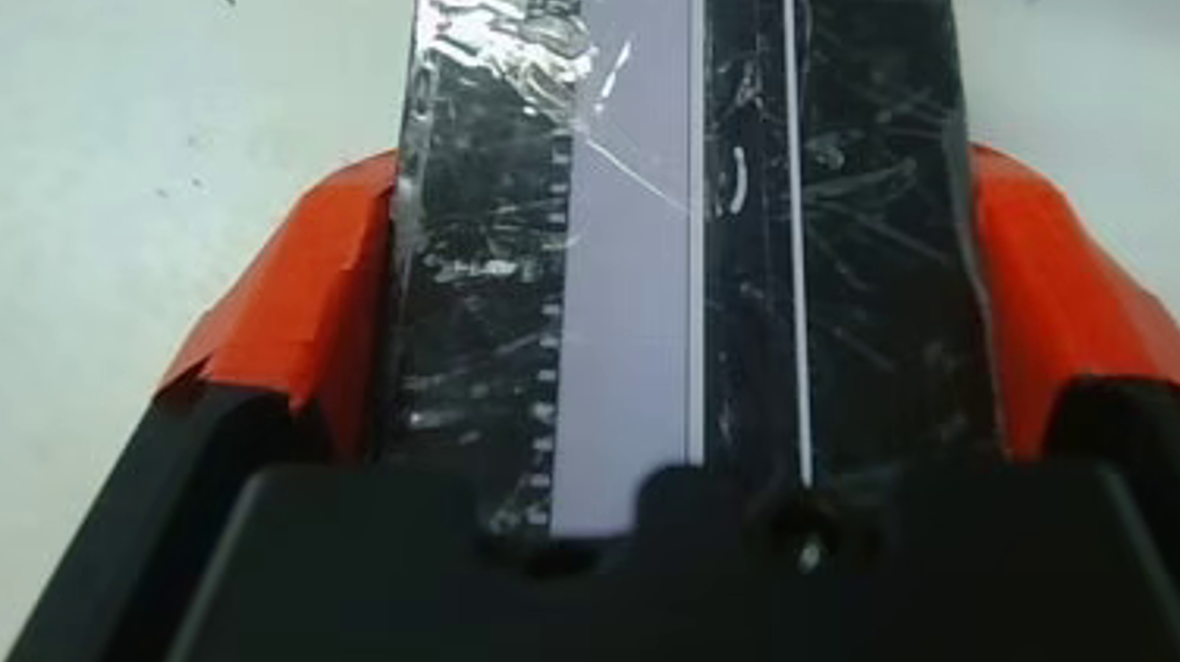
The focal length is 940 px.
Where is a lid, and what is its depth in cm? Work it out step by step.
Pixel: (676, 101)
Endpoints: (402, 128), (960, 138)
Size in pixels = √((960 − 402)² + (138 − 128)²) = 558 px
Actual size ≈ 6.3 cm
Distance from the camera = focal length × actual size / size in pixels = 940 × 6.3 / 558 = 10.6 cm
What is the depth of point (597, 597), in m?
0.05
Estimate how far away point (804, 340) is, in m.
0.10
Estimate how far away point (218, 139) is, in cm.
12.4
